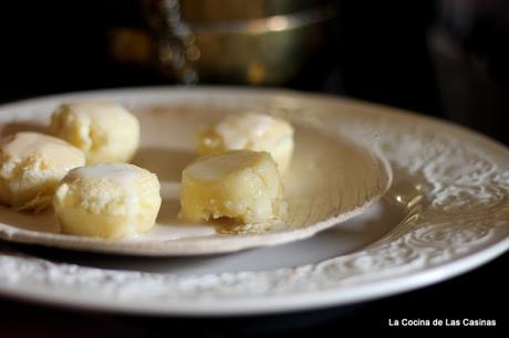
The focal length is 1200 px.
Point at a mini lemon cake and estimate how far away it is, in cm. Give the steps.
Position in the image: (107, 201)
Edge pixels: (53, 204), (159, 197)
Apparent size = √((159 − 53)² + (204 − 197)²) = 106 px
True size ≈ 4.5 cm
Distance = focal length × true size ÷ apparent size = 1200 × 4.5 ÷ 106 = 50.9 cm
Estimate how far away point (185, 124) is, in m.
0.66
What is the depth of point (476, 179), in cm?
57.5
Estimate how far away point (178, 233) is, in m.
0.53
